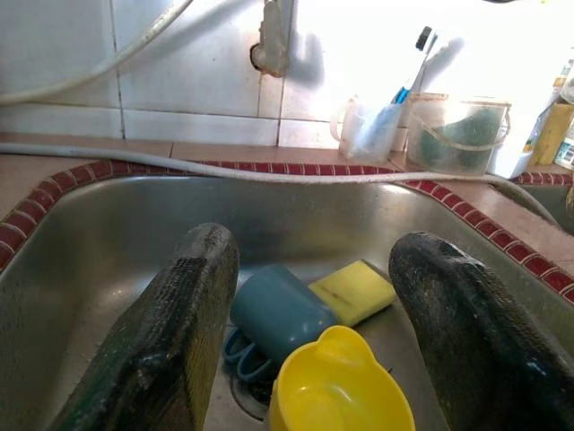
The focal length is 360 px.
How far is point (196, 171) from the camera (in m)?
0.379
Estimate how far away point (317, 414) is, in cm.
28.6
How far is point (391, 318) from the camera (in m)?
0.435
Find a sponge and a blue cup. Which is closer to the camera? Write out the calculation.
Sponge: at (356, 288), depth ≈ 43.6 cm
Blue cup: at (277, 309), depth ≈ 34.7 cm
Comparison: 34.7 < 43.6
Closer: blue cup
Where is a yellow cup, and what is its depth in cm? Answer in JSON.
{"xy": [335, 386], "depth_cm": 30.4}
